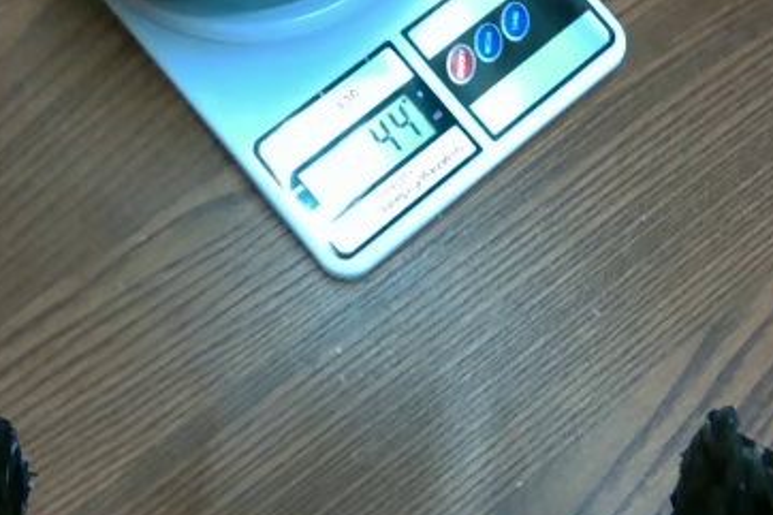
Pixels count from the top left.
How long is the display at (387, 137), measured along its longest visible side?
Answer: I'd guess 5.2 cm.
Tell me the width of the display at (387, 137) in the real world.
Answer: Around 2.1 cm, I'd say.
